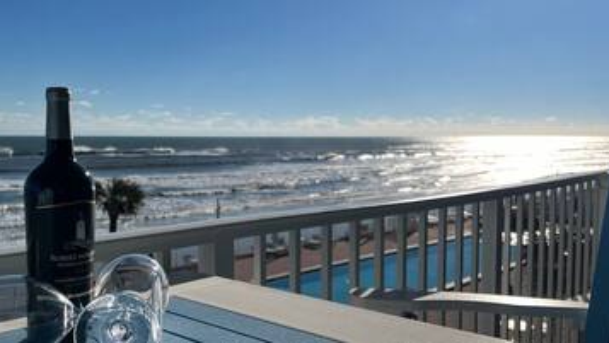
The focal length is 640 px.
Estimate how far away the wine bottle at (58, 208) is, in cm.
69.6
